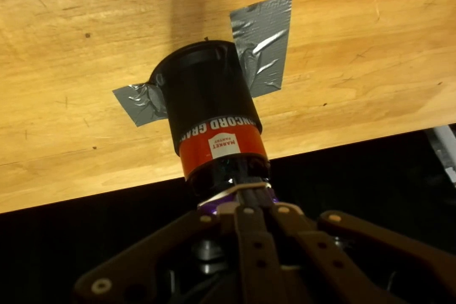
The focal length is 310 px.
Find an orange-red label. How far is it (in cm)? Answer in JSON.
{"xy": [223, 136], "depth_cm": 23.9}
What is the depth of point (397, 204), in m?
0.816
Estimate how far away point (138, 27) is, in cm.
23.4
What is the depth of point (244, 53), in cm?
27.6
